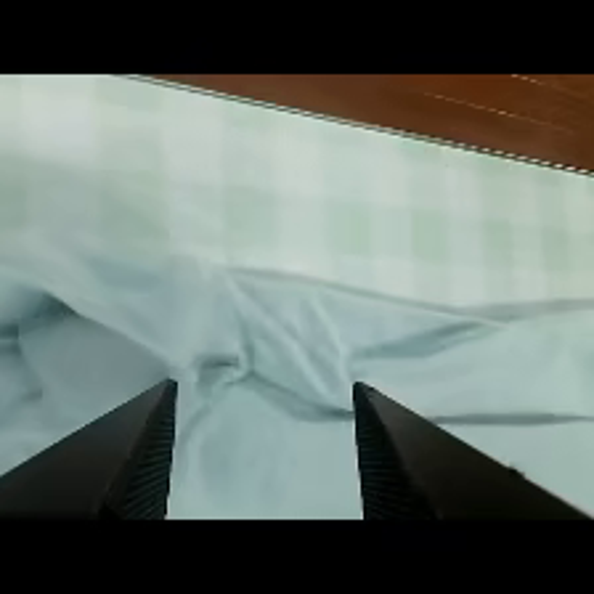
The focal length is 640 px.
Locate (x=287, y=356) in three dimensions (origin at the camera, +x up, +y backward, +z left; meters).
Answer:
(-0.031, -0.405, -0.007)

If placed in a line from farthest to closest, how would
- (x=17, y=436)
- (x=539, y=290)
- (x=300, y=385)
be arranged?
1. (x=539, y=290)
2. (x=300, y=385)
3. (x=17, y=436)

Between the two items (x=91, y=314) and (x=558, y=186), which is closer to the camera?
(x=91, y=314)

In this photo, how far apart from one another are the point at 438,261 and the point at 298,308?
0.14 meters

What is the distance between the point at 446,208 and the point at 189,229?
219mm

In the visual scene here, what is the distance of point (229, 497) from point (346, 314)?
142 mm

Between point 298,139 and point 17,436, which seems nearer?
point 17,436

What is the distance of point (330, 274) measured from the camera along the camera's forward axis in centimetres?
42.8

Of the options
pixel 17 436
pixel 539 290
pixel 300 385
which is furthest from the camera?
pixel 539 290

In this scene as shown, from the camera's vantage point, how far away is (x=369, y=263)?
0.45 meters

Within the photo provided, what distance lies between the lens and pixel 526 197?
545 millimetres

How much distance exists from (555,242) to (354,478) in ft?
0.95

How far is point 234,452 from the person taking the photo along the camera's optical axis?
1.245 ft

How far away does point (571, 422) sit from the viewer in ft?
1.78

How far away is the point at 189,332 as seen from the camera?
370 mm

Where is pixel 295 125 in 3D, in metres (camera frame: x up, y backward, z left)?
(0.123, -0.433, -0.013)

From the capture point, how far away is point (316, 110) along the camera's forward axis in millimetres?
444

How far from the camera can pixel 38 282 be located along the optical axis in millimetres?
333

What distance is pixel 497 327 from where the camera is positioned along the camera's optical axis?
50.8 centimetres

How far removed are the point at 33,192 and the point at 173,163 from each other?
8.5 centimetres

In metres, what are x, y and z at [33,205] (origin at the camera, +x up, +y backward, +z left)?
(0.054, -0.339, 0.130)

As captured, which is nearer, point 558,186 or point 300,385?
point 300,385

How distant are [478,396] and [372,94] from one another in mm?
241
